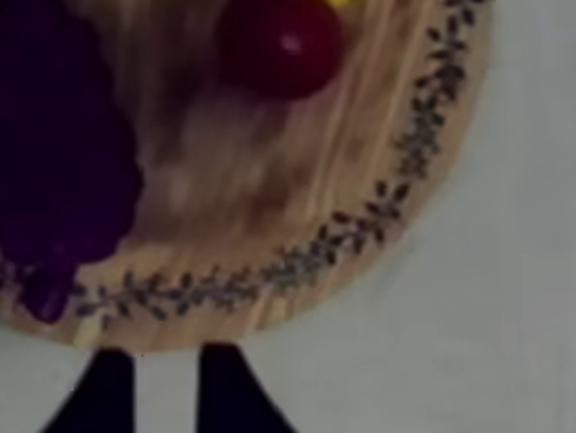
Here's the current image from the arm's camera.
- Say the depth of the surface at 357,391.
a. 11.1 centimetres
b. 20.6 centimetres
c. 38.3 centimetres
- c
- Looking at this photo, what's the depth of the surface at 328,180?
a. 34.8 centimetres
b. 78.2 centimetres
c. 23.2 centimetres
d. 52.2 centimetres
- a
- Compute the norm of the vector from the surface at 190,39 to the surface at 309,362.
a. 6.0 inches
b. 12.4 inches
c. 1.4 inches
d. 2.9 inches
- a
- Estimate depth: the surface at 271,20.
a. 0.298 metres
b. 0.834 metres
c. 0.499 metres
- a
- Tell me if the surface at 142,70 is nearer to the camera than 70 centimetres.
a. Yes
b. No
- a
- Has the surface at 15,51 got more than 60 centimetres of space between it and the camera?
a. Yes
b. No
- b
